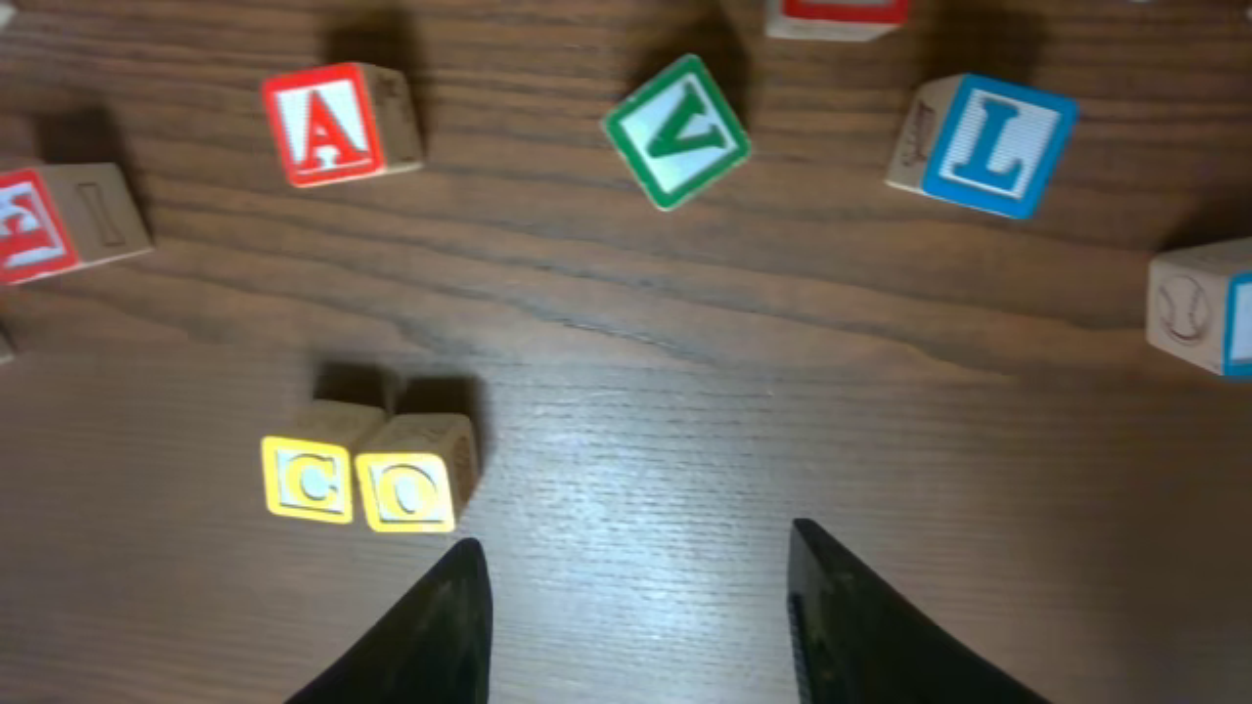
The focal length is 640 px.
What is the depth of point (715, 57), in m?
0.185
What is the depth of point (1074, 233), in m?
0.192
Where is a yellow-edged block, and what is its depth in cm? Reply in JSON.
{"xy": [419, 458], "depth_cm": 20.2}
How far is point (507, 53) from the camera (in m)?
0.189
